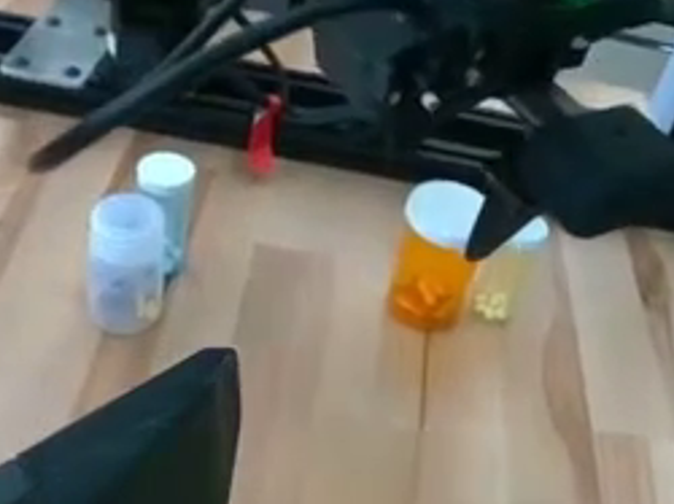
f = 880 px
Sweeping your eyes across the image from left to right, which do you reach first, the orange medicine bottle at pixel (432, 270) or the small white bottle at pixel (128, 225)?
The small white bottle
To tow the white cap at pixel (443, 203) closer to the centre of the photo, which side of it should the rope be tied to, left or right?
Left
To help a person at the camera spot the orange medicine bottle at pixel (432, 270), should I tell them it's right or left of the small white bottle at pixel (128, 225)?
Right
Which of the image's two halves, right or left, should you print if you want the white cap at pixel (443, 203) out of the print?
Left
